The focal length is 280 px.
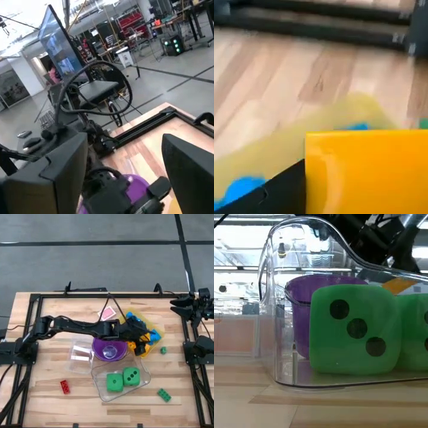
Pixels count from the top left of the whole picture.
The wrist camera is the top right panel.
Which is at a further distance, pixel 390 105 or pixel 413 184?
pixel 390 105

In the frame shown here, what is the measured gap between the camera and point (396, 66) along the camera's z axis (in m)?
0.354

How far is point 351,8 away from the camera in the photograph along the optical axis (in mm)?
422

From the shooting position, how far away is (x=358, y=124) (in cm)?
26.1

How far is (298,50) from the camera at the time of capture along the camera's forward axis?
0.404 metres

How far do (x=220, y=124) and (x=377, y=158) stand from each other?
0.967 ft

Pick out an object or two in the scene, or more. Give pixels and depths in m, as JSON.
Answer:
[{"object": "yellow tray", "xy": [285, 150], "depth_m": 0.258}, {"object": "yellow brick", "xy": [383, 190], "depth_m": 0.077}]

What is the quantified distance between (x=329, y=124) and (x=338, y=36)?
0.174 metres

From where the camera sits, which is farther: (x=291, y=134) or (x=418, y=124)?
(x=418, y=124)

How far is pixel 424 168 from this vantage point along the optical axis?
0.076 m

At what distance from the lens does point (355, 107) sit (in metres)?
0.258

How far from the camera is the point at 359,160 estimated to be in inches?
3.18

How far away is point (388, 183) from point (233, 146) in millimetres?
271

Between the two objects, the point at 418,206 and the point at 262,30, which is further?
the point at 262,30

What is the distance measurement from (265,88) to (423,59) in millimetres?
208

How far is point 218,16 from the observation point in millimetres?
457

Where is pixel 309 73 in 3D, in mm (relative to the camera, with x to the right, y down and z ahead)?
(-12, -43, 372)

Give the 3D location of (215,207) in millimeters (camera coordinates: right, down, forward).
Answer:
(-75, 74, 218)
